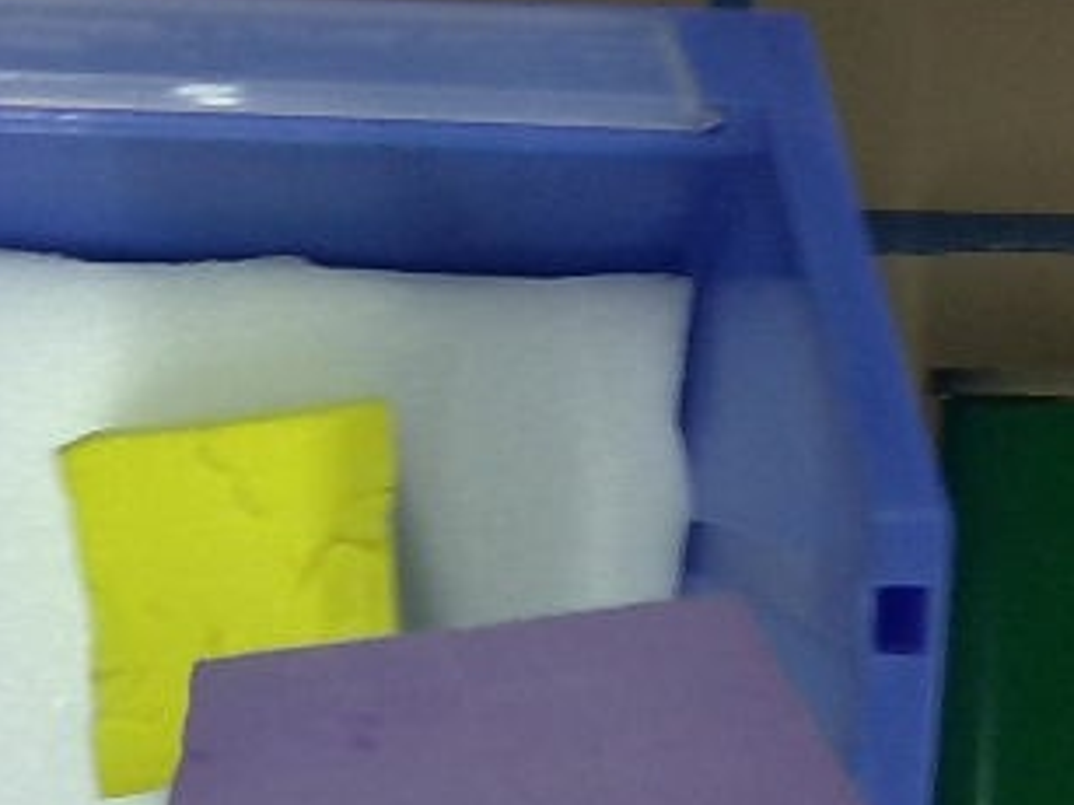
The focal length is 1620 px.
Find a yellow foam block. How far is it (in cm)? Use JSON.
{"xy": [239, 533], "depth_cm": 31.3}
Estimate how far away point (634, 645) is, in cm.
15.4
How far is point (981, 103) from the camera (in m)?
0.372
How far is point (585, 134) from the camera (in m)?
0.299
